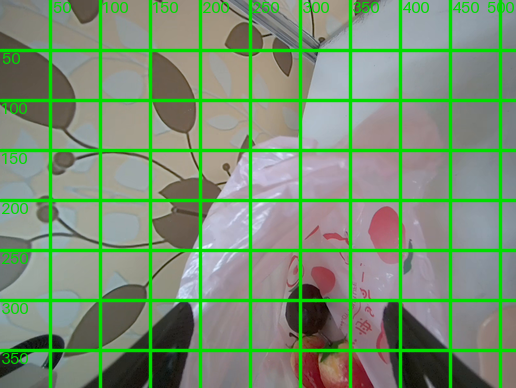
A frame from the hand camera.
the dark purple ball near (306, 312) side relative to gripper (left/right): right
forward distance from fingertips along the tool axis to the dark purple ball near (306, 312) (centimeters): 13.5
